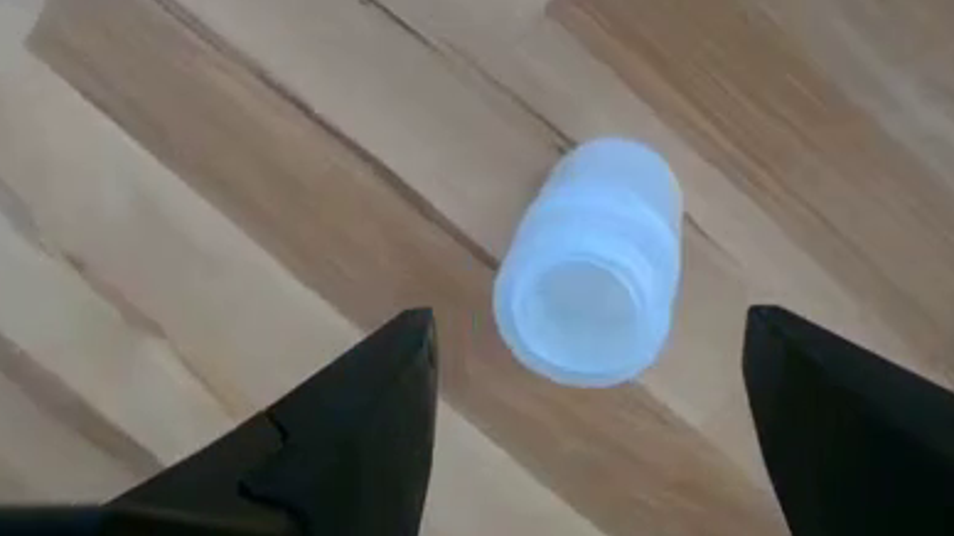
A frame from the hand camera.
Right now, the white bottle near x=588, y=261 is 2 centimetres from the gripper tips.
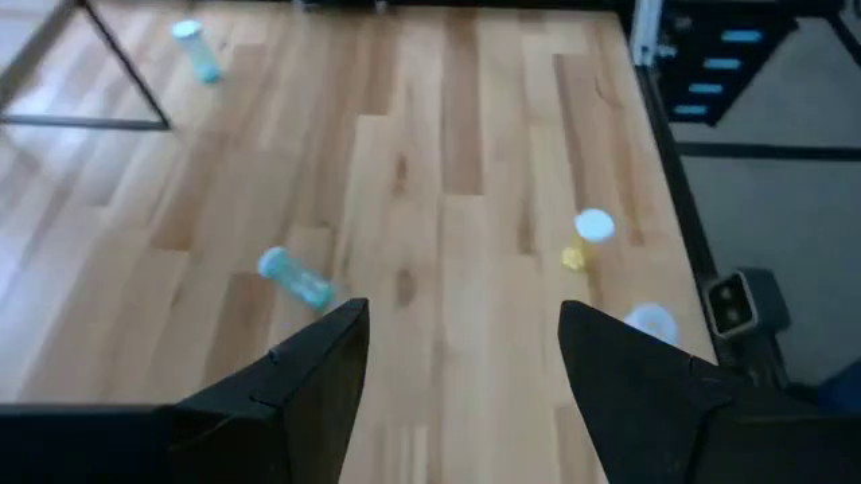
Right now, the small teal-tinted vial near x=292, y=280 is 28 centimetres from the gripper tips.
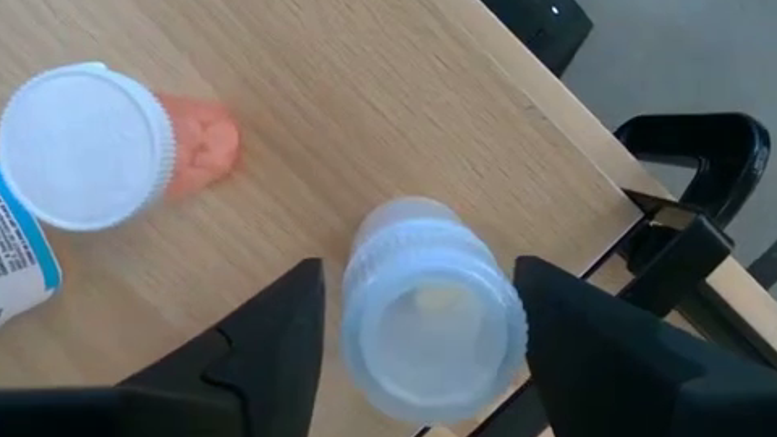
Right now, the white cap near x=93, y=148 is 7 centimetres from the gripper tips.
